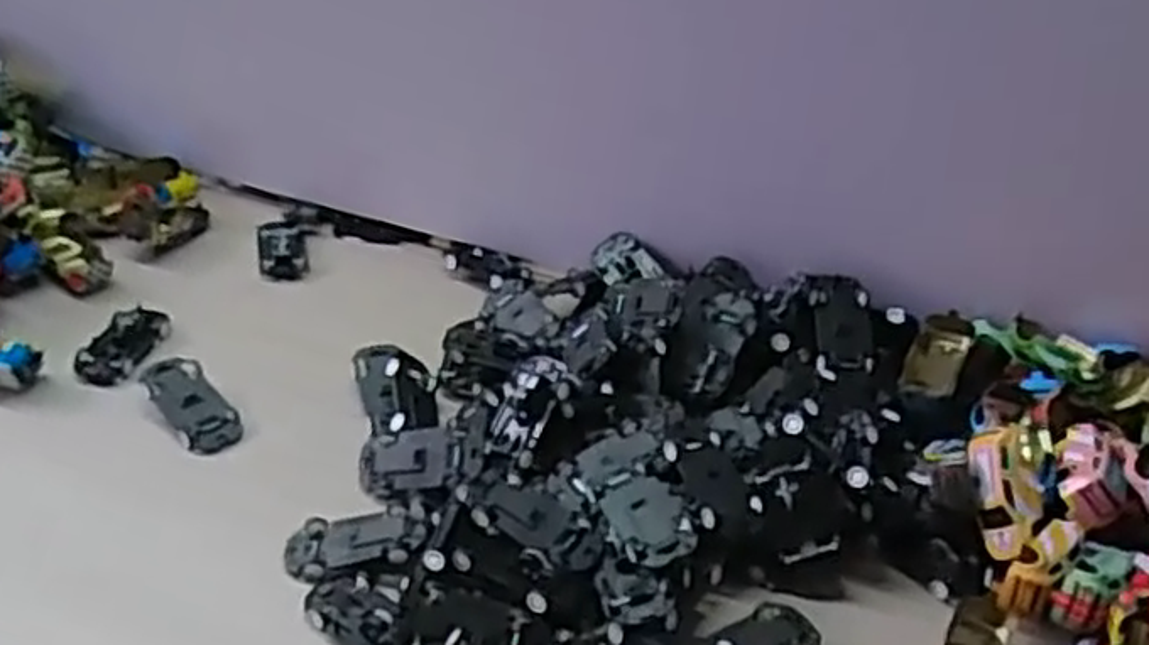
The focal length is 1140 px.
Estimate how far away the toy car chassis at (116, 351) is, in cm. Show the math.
Edge pixels: (156, 310), (86, 383)
Real size ~ 5.7 cm
Apparent size = sqrt((156 - 86)**2 + (383 - 310)**2) = 101 px
Distance = focal length * real size / apparent size = 1140 * 5.7 / 101 = 64.3 cm
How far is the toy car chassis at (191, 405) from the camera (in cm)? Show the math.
Edge pixels: (156, 361), (226, 448)
Real size ~ 5.8 cm
Apparent size = sqrt((226 - 156)**2 + (448 - 361)**2) = 112 px
Distance = focal length * real size / apparent size = 1140 * 5.8 / 112 = 59.0 cm
